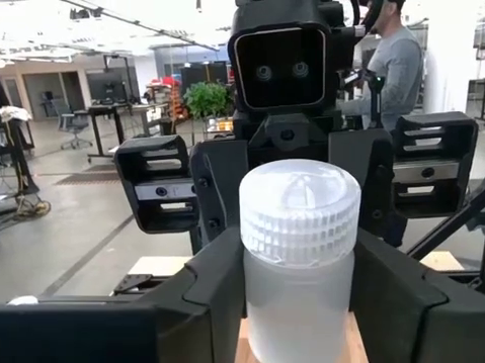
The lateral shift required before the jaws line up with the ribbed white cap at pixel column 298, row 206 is 0.3 cm left.
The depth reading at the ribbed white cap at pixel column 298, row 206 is 8.0 cm.
